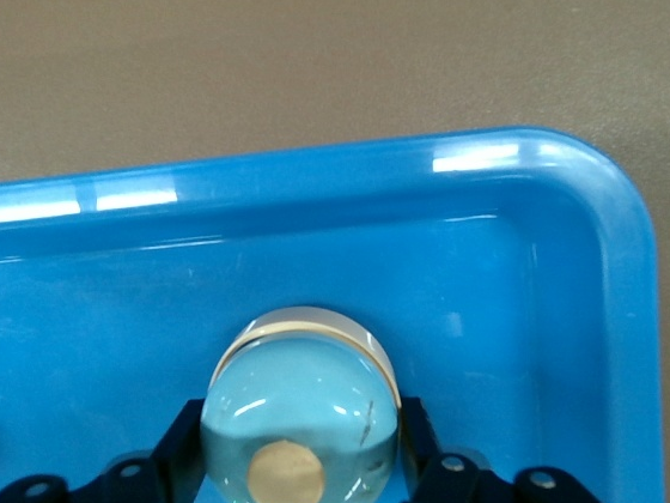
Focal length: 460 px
which is deeper the blue bell at column 302, row 426 or the surface at column 280, row 89
Answer: surface at column 280, row 89
closer one? the surface at column 247, row 123 / the surface at column 142, row 468
Answer: surface at column 142, row 468
What is the distance between the camera and the surface at column 560, row 36? In millimeters, please.
Answer: 147
distance camera the surface at column 482, row 19
In millimeters, please.
Answer: 148
If you measured straight from the blue bell at column 302, row 426 to the surface at column 142, row 468 with a ruler, what would you get? In millimeters, please.
Answer: 40
